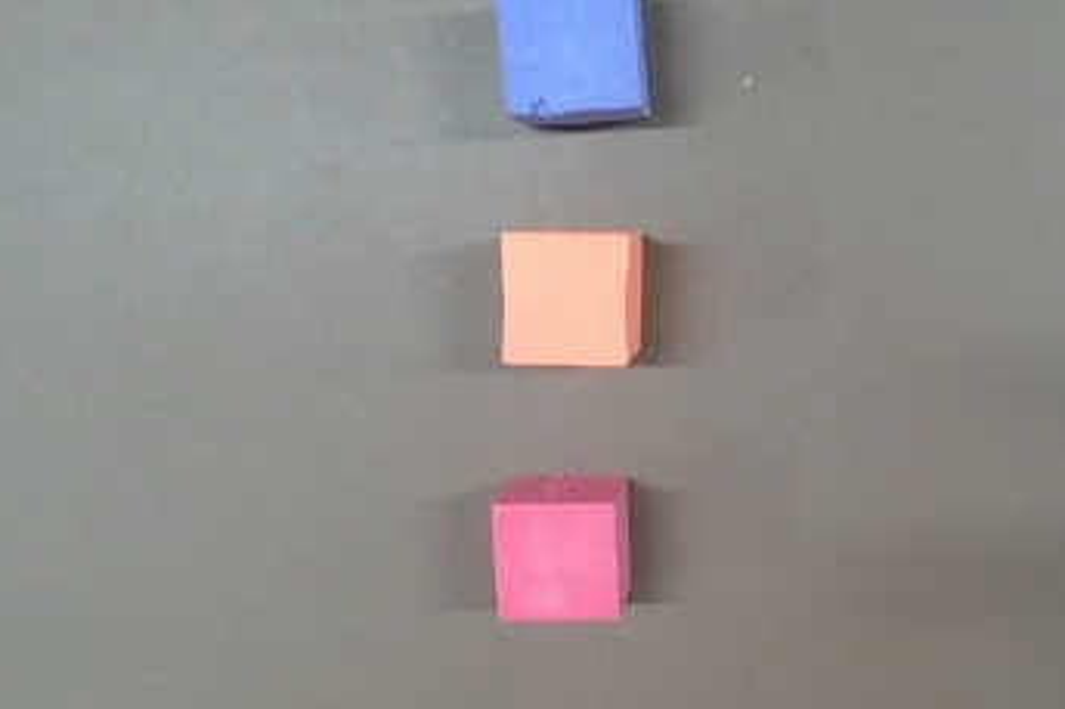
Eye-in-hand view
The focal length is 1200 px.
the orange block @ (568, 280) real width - 6.1cm.
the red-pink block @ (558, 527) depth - 57.5cm.
